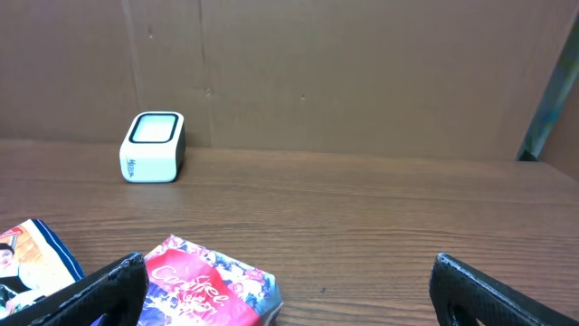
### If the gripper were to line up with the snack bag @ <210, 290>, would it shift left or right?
left

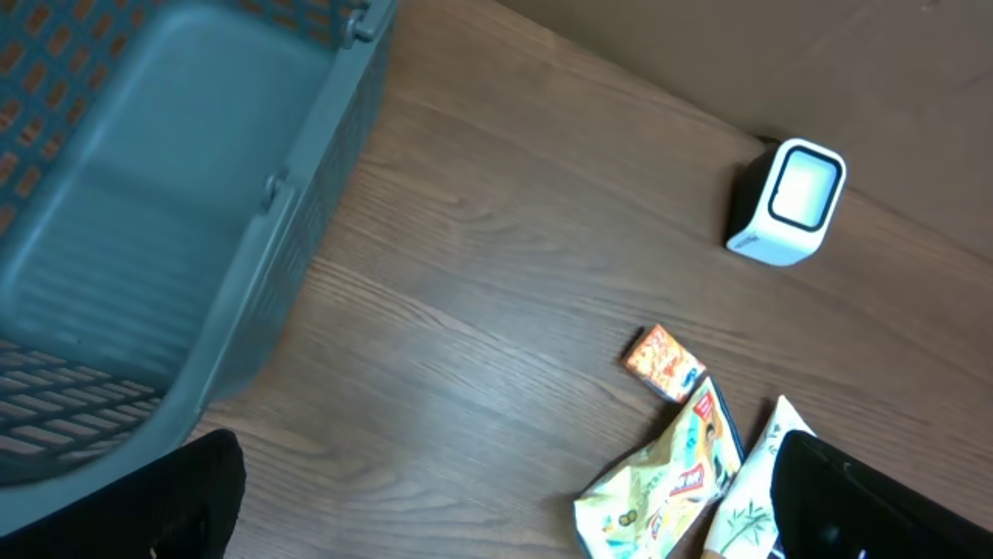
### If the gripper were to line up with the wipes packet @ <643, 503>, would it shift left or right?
right

